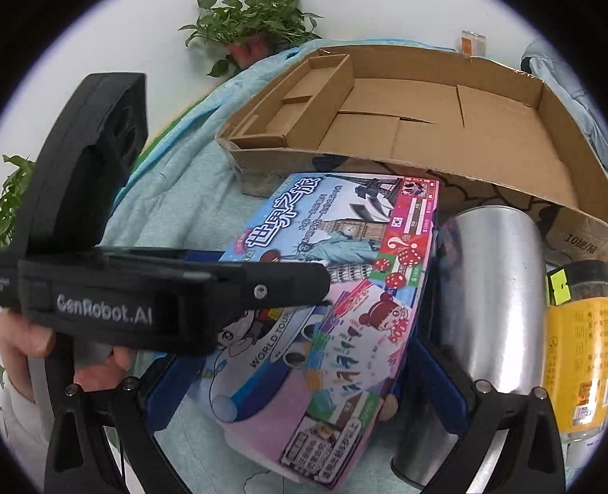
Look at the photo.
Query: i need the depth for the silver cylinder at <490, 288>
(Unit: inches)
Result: I'd estimate 3.7 in.
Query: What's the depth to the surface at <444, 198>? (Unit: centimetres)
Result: Its depth is about 14.7 cm.
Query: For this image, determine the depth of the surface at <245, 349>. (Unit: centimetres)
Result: Somewhere near 10.5 cm.
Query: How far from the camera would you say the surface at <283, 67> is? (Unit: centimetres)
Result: 47.6 cm.
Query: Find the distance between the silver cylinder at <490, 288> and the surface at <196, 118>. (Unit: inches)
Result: Somewhere around 21.2 in.
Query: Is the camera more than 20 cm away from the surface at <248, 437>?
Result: no
